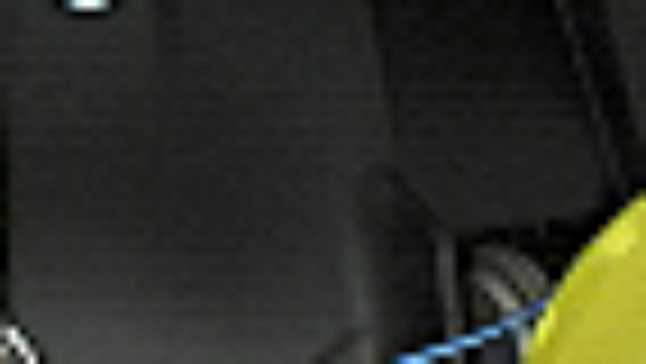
<question>Tell me the distance from the viewpoint to the point at <150, 40>. Measure in millimetres. Reply in plain English.</question>
<answer>That's 474 millimetres.</answer>
<question>What distance separates the point at <13, 150> from the camera? Measure in millimetres. Reply in plain English.</question>
<answer>Estimated at 445 millimetres.</answer>
<question>Distance of the point at <232, 286> from the lens? Measure in millimetres. Reply in plain English.</question>
<answer>Roughly 455 millimetres.</answer>
<question>What is the depth value of the point at <4, 186>? Measure in millimetres. Reply in plain English.</question>
<answer>Roughly 441 millimetres from the viewpoint.</answer>
<question>In this image, is the point at <86, 40> over 280 millimetres away from the camera?</question>
<answer>Yes.</answer>
<question>Please estimate how far the point at <286, 232> lies from the point at <150, 40>. Measure in millimetres. Reply in plain English.</question>
<answer>approx 134 millimetres</answer>
